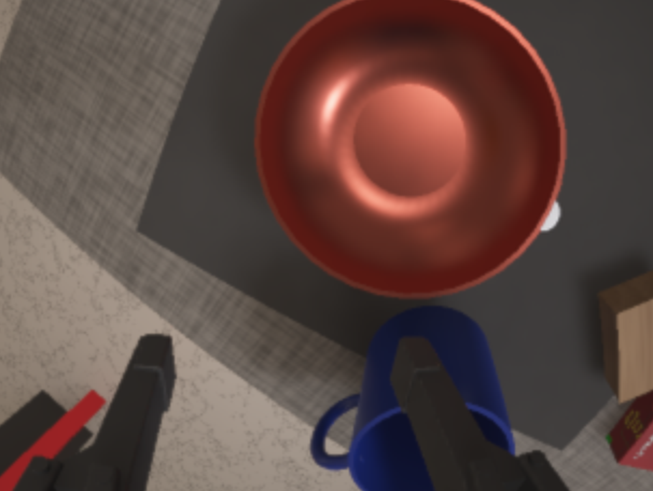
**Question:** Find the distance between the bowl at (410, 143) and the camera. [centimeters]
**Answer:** Looking through the camera, the bowl at (410, 143) is about 25.2 centimeters away.

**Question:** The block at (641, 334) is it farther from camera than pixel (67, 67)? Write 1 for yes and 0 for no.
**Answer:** 0

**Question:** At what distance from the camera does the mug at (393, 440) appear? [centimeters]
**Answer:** From where the picture was taken, the mug at (393, 440) is about 27.2 centimeters away.

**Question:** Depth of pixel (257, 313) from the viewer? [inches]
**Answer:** The range from the camera to pixel (257, 313) is 12.3 inches.

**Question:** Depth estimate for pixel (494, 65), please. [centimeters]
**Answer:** Pixel (494, 65) lies at roughly 21.5 centimeters from the camera.

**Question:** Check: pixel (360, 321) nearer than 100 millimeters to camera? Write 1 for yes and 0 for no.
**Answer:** 0

